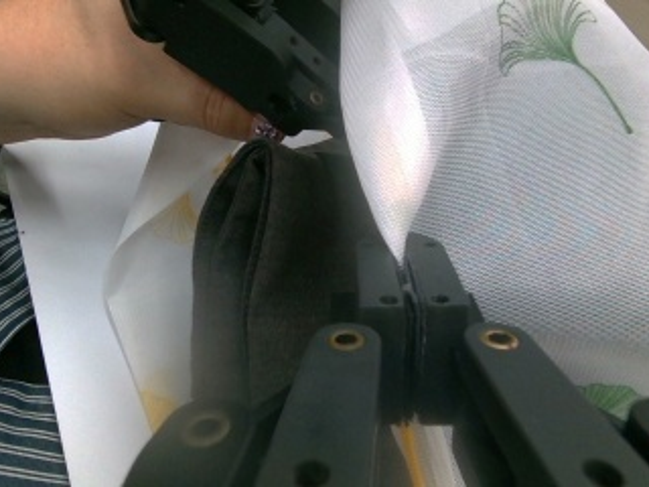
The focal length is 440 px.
| true distance the garment at pixel (262,266) to point (560,240) | 0.081 metres |
| point (583,276)/point (463,416) closer to camera | point (463,416) |
| the garment at pixel (262,266) depth estimate | 0.125 metres |
| est. distance point (463,416) to point (321,214) | 0.080 metres |
| greater camera distance (point (435,362), point (560,240)) | point (560,240) |
